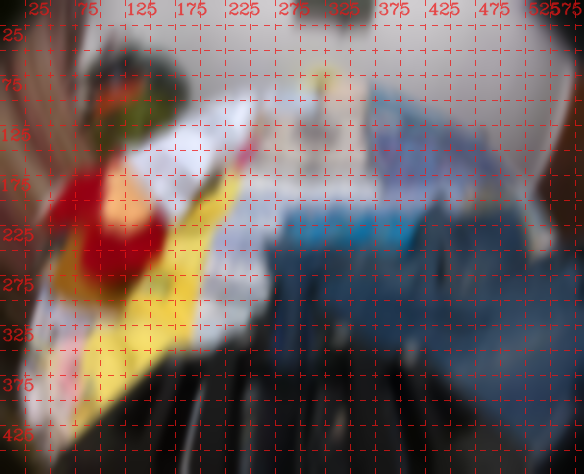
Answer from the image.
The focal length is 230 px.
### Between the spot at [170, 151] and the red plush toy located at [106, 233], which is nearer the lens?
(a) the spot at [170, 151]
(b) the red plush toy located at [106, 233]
(b)

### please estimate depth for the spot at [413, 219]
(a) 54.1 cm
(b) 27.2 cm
(b)

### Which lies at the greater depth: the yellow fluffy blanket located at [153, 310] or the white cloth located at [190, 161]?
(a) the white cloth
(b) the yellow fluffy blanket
(a)

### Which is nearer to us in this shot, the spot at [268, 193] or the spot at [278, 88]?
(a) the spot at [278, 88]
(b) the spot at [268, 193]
(b)

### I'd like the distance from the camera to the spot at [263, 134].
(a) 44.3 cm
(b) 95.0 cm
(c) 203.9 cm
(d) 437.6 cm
(a)

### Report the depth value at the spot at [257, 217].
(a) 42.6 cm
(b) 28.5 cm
(b)

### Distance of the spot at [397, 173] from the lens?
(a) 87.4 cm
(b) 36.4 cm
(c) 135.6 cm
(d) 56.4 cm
(b)

